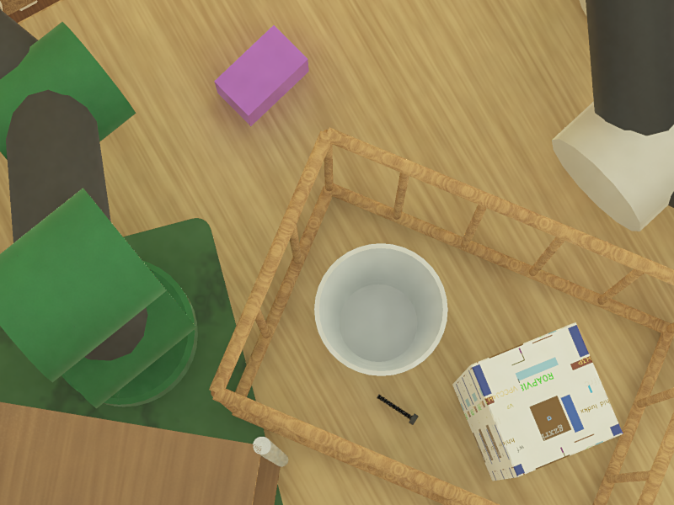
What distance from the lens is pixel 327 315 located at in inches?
48.27

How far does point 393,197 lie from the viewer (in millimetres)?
1299

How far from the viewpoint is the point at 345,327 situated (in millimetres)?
1280

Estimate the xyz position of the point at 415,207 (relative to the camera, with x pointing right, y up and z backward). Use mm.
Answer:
(55, 32, -1298)

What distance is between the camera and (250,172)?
1.30 metres

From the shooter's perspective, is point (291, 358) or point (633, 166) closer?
point (633, 166)

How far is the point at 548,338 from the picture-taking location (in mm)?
1098

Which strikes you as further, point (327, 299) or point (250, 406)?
point (327, 299)

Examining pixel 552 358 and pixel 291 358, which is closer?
pixel 552 358

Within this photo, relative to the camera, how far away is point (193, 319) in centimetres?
125.4

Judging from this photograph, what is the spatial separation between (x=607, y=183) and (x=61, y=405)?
0.41 metres

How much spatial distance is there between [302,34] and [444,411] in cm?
28.5

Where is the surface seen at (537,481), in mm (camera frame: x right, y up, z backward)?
(138, -157, -1272)

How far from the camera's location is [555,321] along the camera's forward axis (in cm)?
128.7

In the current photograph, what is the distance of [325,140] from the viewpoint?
3.602ft

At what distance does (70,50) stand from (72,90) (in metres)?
0.03

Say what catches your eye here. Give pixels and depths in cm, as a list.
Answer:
- box (536, 404): 109.3 cm
- block (262, 75): 127.4 cm

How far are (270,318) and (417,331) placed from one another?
4.01 inches
